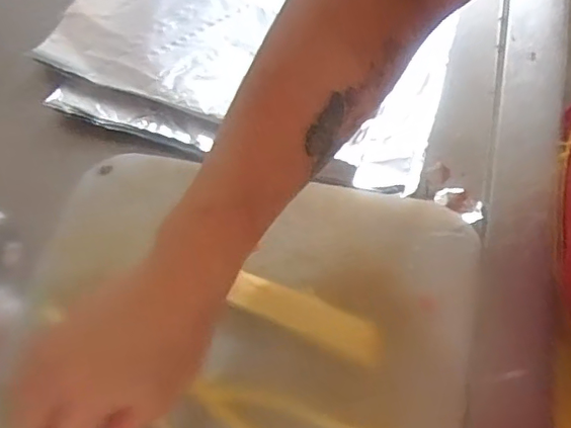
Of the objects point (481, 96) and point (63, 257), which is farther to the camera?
point (481, 96)

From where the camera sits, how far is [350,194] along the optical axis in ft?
1.390

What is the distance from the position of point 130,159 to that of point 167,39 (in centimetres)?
12.6

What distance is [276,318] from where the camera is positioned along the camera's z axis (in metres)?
0.370

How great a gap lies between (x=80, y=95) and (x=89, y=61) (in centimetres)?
3.4

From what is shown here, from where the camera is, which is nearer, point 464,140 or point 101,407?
point 101,407

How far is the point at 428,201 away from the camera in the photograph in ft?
1.408

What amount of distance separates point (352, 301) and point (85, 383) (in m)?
0.170

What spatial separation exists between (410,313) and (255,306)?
0.100 meters

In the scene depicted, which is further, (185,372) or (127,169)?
(127,169)

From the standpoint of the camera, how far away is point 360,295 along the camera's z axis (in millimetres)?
379

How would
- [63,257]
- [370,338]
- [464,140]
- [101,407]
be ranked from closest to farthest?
[101,407]
[370,338]
[63,257]
[464,140]

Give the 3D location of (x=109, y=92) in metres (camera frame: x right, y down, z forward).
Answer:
(-0.147, -0.101, 0.489)

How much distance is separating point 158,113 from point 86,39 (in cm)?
10.8

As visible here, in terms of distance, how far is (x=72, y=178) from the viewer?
79.6cm

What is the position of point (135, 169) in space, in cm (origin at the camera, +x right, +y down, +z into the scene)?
(-11.4, -3.4, 44.4)

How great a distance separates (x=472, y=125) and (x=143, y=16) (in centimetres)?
30.0

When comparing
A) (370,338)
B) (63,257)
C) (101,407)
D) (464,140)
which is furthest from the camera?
(464,140)

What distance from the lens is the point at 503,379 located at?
360 mm

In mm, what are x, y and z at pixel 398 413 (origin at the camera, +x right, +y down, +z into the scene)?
(67, 118, 342)

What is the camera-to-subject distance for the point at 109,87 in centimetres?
49.2

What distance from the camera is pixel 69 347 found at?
0.298 metres

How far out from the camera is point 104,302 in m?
0.305
